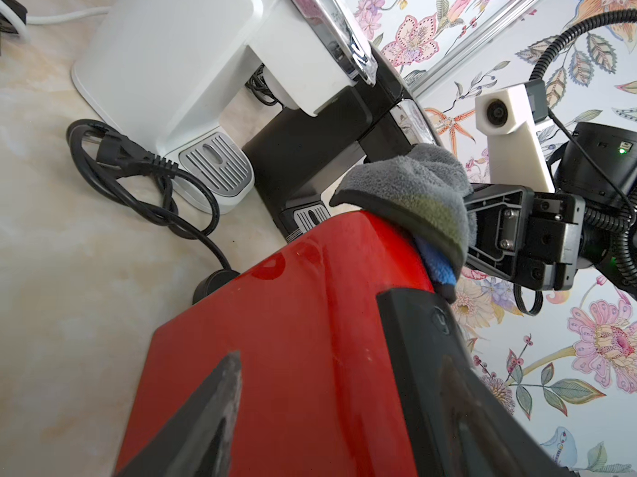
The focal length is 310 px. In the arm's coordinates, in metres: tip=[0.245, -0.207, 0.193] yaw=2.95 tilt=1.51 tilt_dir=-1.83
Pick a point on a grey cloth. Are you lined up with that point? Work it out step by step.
Grey cloth: at (412, 188)
Spot straight below the gripper: below the image
Offset right in the image ≈ 0.023 m
Offset up in the image ≈ 0.099 m
Image right, in the arm's axes = (cos(yaw), sin(yaw)) = (cos(2.95), sin(2.95)) = (-0.982, 0.190)
Image up, in the arm's axes = (-sin(yaw), cos(yaw)) = (-0.190, -0.982)
Move = offset right × image right + offset up × image up = 0.023 × (-0.982, 0.190) + 0.099 × (-0.190, -0.982) = (-0.041, -0.093) m
Target = tip + move = (0.245, -0.207) + (-0.041, -0.093) = (0.204, -0.300) m
Distance to move = √((-0.041)² + (-0.093)²) = 0.102 m
Lined up (within 0.02 m)? 0.102 ≥ 0.02, so no
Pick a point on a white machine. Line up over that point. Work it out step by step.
White machine: at (230, 1)
Spot straight below the gripper: below the image
Offset right in the image ≈ -0.127 m
Offset up in the image ≈ 0.231 m
Image right, in the arm's axes = (cos(yaw), sin(yaw)) = (cos(2.95), sin(2.95)) = (-0.982, 0.190)
Image up, in the arm's axes = (-sin(yaw), cos(yaw)) = (-0.190, -0.982)
Move = offset right × image right + offset up × image up = -0.127 × (-0.982, 0.190) + 0.231 × (-0.190, -0.982) = (0.081, -0.251) m
Target = tip + move = (0.245, -0.207) + (0.081, -0.251) = (0.326, -0.458) m
Distance to move = √(0.081² + (-0.251)²) = 0.264 m
Already lined up (within 0.02 m)? 0.264 ≥ 0.02, so no
